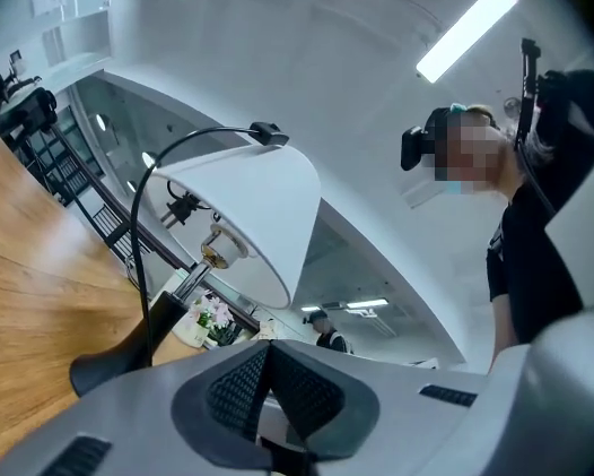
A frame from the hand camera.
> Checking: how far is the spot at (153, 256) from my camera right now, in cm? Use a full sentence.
The spot at (153, 256) is at a depth of 63.3 centimeters.
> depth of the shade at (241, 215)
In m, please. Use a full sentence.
The distance between the lens and the shade at (241, 215) is 0.106 meters.
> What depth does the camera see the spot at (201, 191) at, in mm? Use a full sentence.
The depth of the spot at (201, 191) is 95 millimeters.
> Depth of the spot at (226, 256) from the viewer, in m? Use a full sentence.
In this image, the depth of the spot at (226, 256) is roughly 0.176 meters.
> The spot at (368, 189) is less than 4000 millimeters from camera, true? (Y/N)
Y.
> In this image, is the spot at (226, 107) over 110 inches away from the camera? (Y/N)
N.
